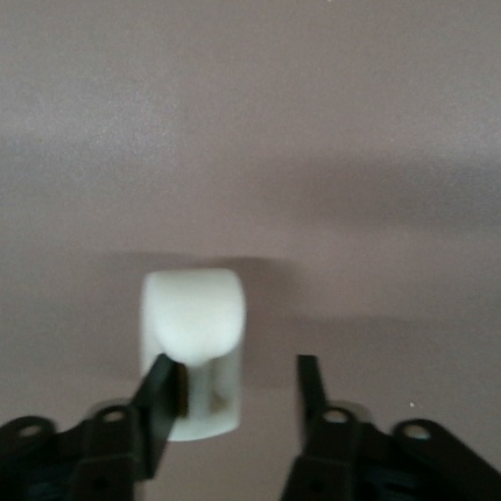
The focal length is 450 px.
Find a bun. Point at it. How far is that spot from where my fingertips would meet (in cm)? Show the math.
Where the fingertips would meet: pixel (235, 397), depth ≈ 16.4 cm
Bun: pixel (192, 315), depth ≈ 14.5 cm
Ahead = object depth - fingertip depth = 14.5 - 16.4 = -1.9 cm
Right of the fingertips ≈ -1.2 cm
Down from the fingertips ≈ -3.4 cm
Total distance = sqrt(ahead^2 + right^2 + down^2) = sqrt((-1.9)^2 + (-1.2)^2 + (-3.4)^2) = 4.1 cm
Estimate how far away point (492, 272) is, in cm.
19.3
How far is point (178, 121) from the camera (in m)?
0.187
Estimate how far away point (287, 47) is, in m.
0.182
